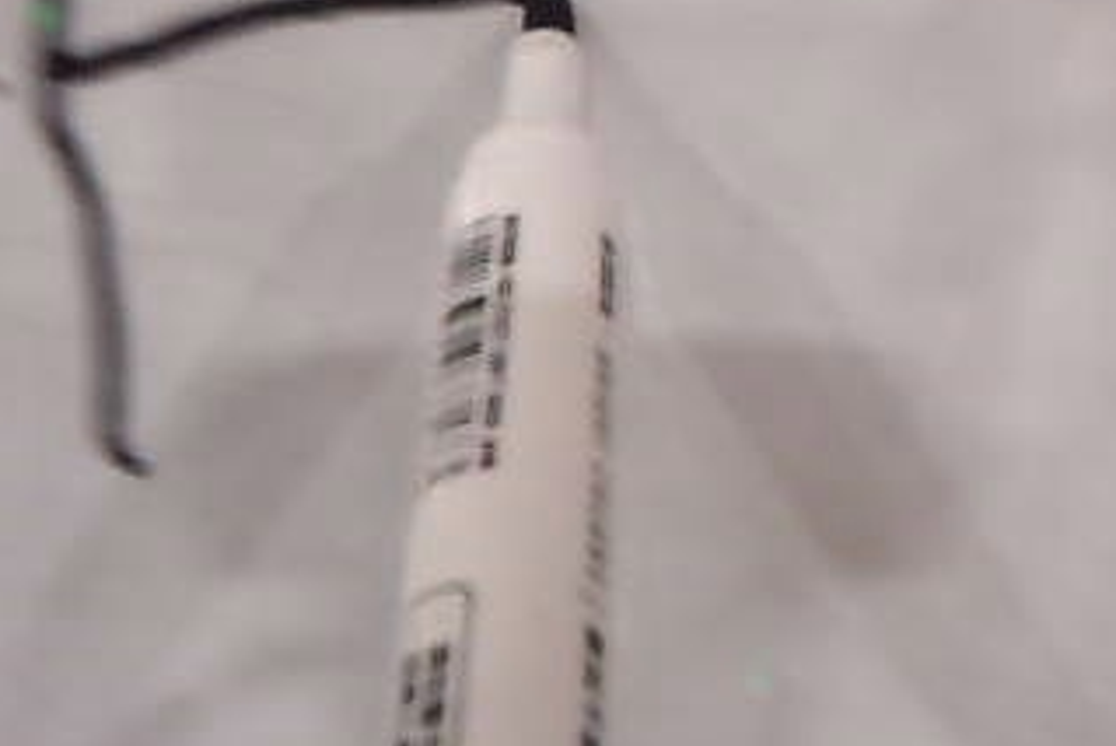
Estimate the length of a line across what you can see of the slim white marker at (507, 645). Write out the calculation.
Physical size ≈ 1.4 cm
Endpoints: (400, 643), (603, 647)
Size in pixels = √((603 − 400)² + (647 − 643)²) = 203 px
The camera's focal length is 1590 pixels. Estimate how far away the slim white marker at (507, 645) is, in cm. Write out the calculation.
Distance = focal length × physical size ÷ size in pixels = 1590 × 1.4 ÷ 203 = 11.0 cm
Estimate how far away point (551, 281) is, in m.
0.12
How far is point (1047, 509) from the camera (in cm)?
16.5
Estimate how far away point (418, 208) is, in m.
0.16
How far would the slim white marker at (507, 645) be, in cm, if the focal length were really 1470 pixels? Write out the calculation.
Distance = focal length × physical size ÷ size in pixels = 1470 × 1.4 ÷ 203 = 10.1 cm
